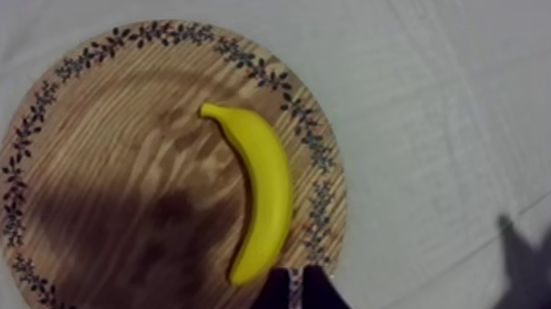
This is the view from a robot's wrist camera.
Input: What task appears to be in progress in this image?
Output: Picking up or placing a banana
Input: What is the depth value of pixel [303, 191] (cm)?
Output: Roughly 34.7 centimeters.
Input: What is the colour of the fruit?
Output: Yellow
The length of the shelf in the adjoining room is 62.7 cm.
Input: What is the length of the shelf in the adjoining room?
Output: The shelf in the adjoining room is 62.7 cm long.
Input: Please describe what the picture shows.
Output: A banana lies on a round wooden plate with a dark leafy border, set on a pale surface, with the dark tips of a gripper visible at the bottom edge.
